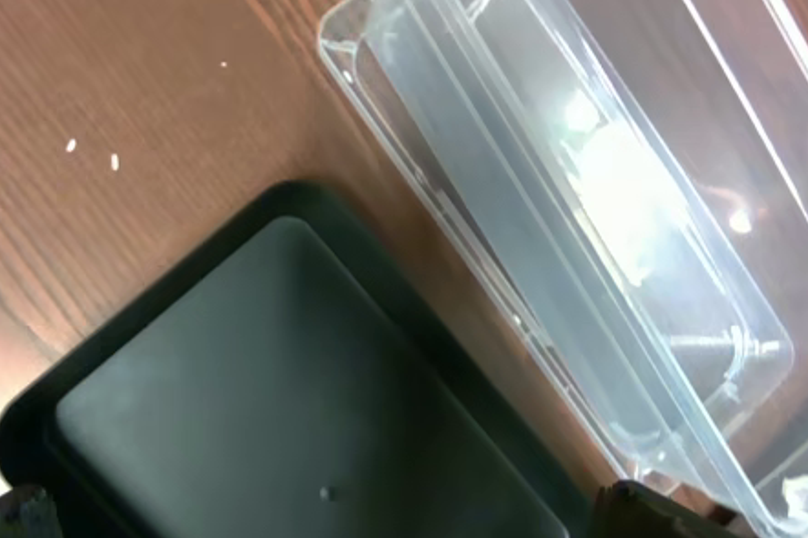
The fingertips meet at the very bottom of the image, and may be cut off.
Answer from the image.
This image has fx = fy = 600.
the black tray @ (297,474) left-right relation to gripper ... left
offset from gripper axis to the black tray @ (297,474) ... 1.3 centimeters left; 13.8 centimeters down
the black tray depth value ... 30.2 centimeters
